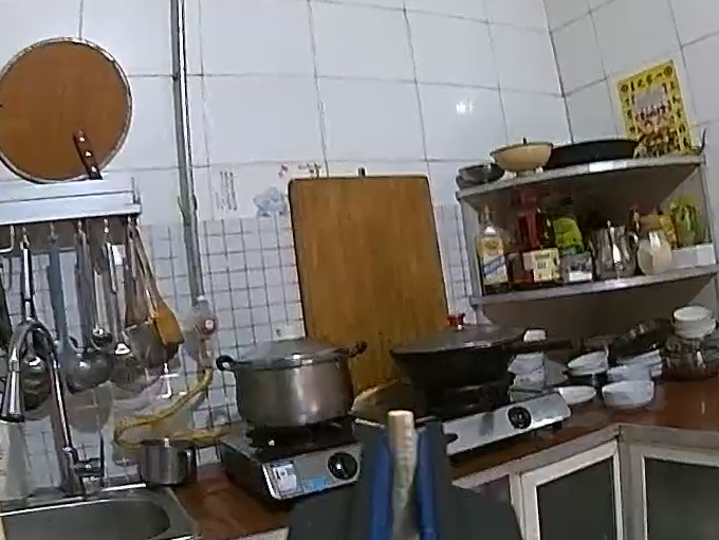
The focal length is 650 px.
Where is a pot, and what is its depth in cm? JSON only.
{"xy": [293, 382], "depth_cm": 126.1}
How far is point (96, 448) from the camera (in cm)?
134.2
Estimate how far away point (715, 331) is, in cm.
174.2
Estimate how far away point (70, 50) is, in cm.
142.1
